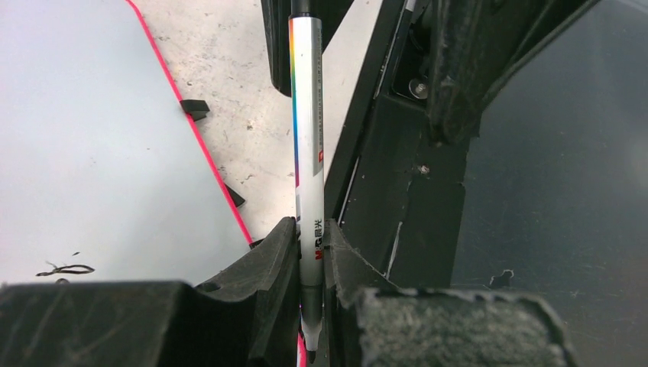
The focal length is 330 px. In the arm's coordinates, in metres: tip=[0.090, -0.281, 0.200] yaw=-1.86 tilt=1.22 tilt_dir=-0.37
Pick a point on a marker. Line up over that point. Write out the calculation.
Marker: pixel (304, 24)
Going straight down, the gripper lands at: (310, 225)
Gap right in the image ≈ -0.015 m
Gap up in the image ≈ 0.051 m
Image right, in the arm's axes = (cos(yaw), sin(yaw)) = (cos(-1.86), sin(-1.86)) = (-0.285, -0.958)
Image up, in the arm's axes = (-sin(yaw), cos(yaw)) = (0.958, -0.285)
Move = gap right * image right + gap up * image up = -0.015 * (-0.285, -0.958) + 0.051 * (0.958, -0.285) = (0.053, 0.000) m
New position = tip + move = (0.090, -0.281) + (0.053, 0.000) = (0.143, -0.281) m
Length of the move = sqrt(0.053^2 + 0.000^2) = 0.053 m
Lined up already (within 0.02 m)? 0.053 >= 0.02, so no
